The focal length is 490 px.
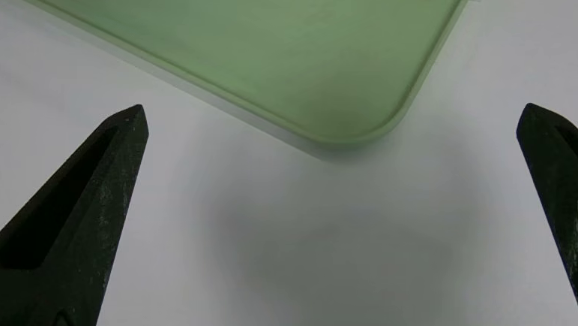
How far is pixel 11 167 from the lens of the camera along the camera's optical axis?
0.266 meters

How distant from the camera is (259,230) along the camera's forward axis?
9.04 inches

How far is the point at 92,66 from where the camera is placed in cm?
27.8

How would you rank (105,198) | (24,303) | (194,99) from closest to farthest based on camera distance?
(24,303) < (105,198) < (194,99)

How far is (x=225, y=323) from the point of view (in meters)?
0.219

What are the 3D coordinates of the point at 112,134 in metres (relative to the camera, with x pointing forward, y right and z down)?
(0.106, -0.039, -0.006)

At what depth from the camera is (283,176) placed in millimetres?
235

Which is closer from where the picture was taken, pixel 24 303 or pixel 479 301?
pixel 24 303

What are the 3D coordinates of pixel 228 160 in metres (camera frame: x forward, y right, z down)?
(0.244, -0.030, -0.002)

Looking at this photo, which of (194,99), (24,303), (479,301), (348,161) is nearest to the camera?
(24,303)

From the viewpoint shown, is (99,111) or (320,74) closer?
(320,74)

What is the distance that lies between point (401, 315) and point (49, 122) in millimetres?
211

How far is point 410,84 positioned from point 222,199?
0.352 ft

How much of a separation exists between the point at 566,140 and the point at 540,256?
12.5cm

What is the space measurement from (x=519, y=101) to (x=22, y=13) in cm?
29.4

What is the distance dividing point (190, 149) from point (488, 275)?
5.94 inches

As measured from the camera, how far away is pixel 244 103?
0.808 feet

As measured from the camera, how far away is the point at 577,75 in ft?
0.738

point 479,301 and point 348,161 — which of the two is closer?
point 479,301

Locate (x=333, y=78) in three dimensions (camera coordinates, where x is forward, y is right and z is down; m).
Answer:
(0.244, 0.023, -0.043)

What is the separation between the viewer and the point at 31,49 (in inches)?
11.42

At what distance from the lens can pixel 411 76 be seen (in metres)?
0.237

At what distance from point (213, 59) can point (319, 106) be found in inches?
2.59
